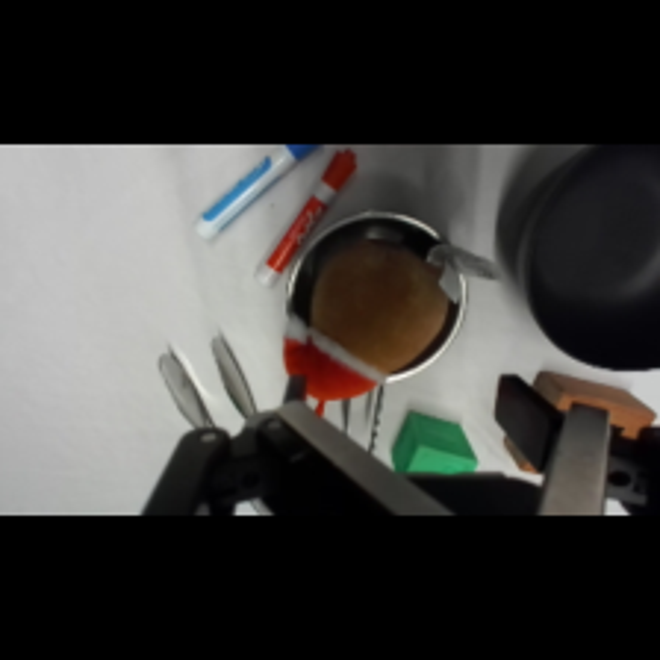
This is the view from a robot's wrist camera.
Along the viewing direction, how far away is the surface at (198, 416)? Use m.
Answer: 0.351 meters
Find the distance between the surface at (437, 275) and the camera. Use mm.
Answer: 244 millimeters
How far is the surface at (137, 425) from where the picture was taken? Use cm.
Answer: 37.8 centimeters
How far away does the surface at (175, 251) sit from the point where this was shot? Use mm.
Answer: 308 millimeters
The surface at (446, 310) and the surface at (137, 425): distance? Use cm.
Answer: 33.4 centimeters
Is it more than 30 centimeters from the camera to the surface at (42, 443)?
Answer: yes
